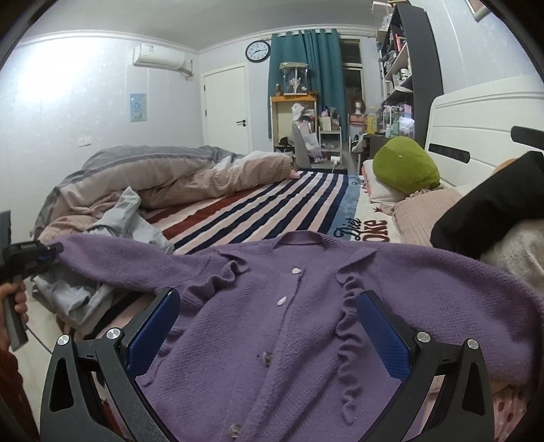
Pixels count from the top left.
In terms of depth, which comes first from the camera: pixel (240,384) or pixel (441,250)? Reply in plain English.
It looks like pixel (240,384) is nearer.
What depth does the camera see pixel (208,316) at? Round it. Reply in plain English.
About 27 centimeters from the camera.
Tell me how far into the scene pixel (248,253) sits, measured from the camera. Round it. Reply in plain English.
Roughly 48 centimeters from the viewpoint.
